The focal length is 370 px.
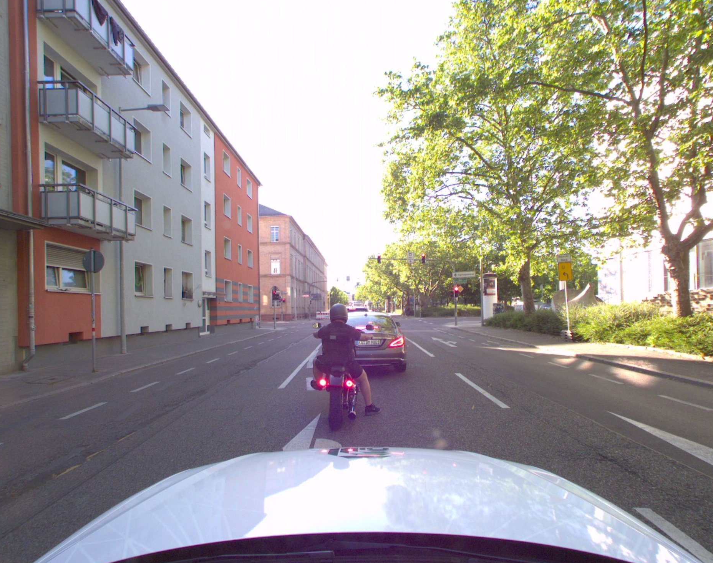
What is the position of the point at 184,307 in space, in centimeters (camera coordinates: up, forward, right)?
(-129, 1803, -841)

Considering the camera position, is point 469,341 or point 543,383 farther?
point 469,341

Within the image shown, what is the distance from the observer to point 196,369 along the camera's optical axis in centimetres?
1003

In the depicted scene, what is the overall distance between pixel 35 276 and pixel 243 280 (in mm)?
17650

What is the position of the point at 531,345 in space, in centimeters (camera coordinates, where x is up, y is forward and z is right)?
(-254, 1469, 689)

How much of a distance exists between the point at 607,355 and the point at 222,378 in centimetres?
1068

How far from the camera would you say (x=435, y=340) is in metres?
17.1

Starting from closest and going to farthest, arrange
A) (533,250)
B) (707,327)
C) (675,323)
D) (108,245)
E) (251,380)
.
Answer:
1. (251,380)
2. (707,327)
3. (675,323)
4. (108,245)
5. (533,250)

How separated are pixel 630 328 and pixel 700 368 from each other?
13.1 feet

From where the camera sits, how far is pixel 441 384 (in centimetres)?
716

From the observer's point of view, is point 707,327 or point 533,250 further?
point 533,250

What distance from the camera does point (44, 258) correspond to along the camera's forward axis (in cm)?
1013

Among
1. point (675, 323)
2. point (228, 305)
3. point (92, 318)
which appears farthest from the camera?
point (228, 305)

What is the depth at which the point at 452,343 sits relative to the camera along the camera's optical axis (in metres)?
15.5

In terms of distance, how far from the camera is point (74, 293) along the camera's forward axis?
1106 centimetres

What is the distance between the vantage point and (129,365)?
10.5 m

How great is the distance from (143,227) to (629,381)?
645 inches

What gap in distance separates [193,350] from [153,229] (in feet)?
17.8

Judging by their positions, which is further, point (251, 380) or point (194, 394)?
point (251, 380)

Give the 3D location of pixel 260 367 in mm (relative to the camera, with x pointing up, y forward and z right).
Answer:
(-2303, 9886, -2601)

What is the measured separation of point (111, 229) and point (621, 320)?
57.9 ft

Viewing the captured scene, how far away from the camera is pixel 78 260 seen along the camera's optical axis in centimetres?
1176

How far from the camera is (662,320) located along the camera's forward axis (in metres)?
11.3
